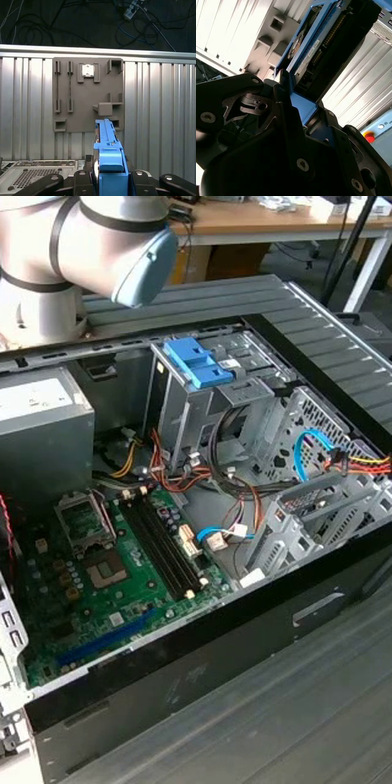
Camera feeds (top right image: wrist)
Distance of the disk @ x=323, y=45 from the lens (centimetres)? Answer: 12.8 cm.
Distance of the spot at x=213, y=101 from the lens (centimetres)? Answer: 7.7 cm.
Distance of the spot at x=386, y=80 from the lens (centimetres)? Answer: 48.8 cm.
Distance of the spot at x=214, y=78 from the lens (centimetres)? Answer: 141.9 cm.
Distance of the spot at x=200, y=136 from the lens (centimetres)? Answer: 6.4 cm.
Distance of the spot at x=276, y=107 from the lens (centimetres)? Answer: 9.6 cm.
